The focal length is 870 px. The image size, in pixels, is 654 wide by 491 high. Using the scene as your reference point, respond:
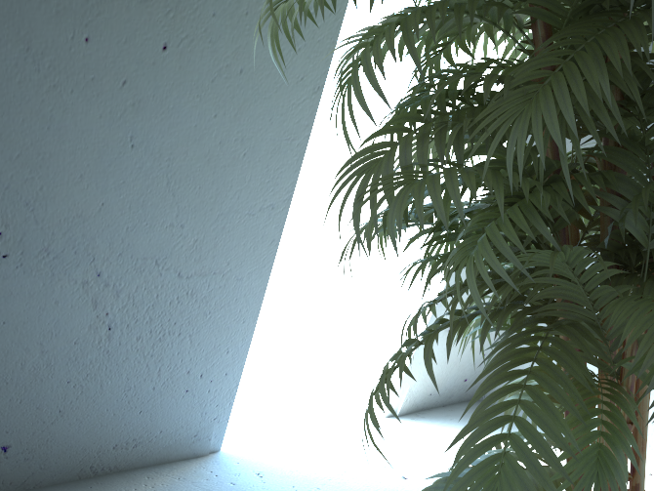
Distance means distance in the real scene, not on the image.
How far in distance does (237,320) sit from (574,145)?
1.70 meters

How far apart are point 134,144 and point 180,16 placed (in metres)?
0.33

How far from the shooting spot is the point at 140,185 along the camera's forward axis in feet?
6.87

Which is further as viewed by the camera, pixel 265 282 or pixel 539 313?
pixel 265 282

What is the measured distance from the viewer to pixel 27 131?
1.88 metres

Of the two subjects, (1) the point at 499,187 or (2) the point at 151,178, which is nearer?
(1) the point at 499,187

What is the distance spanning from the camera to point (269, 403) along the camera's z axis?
3376 mm

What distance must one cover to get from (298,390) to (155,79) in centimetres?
187

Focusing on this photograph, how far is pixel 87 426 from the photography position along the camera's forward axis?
2.61 meters

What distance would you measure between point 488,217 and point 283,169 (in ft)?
3.89

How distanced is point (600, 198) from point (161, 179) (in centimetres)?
120

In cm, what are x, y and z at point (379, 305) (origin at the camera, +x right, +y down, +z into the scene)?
(20, 23, 327)

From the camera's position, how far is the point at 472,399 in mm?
1097

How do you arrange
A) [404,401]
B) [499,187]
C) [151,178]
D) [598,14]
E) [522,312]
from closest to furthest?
[499,187]
[598,14]
[522,312]
[151,178]
[404,401]

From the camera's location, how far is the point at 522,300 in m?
1.27

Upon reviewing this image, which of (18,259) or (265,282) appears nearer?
(18,259)

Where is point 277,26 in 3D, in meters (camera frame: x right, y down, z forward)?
(-0.08, -0.34, 1.38)

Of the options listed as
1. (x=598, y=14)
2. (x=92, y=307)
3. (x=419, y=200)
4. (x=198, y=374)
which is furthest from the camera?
(x=198, y=374)

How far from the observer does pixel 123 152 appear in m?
2.01

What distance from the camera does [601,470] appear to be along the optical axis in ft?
3.41

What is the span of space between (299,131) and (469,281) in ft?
3.87

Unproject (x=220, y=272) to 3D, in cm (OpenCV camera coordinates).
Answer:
(-29, 8, 240)

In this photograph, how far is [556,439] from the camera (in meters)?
0.99
